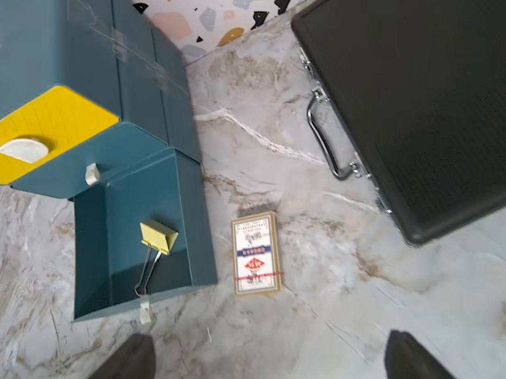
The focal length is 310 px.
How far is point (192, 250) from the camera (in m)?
0.38
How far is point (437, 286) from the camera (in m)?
0.32
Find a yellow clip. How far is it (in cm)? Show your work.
Pixel: (159, 235)
Endpoints: (140, 227), (173, 244)
Apparent size = √((173 - 140)² + (244 - 227)²) = 37 px
Actual size ≈ 5.3 cm
Distance = focal length · actual size / apparent size = 310 · 5.3 / 37 = 44.4 cm
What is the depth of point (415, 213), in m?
0.28
